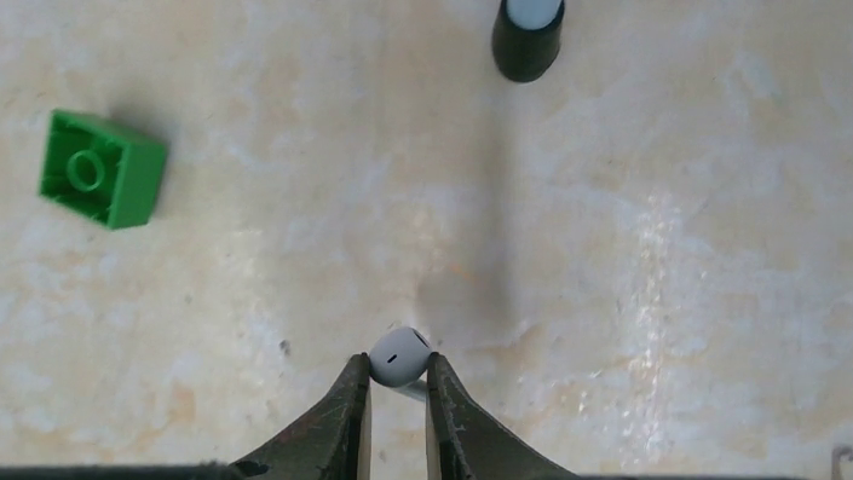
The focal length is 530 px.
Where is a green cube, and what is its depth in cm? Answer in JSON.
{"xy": [104, 162], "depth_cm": 17.8}
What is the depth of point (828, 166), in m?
0.15
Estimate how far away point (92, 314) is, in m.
0.22
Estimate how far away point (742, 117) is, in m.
0.15
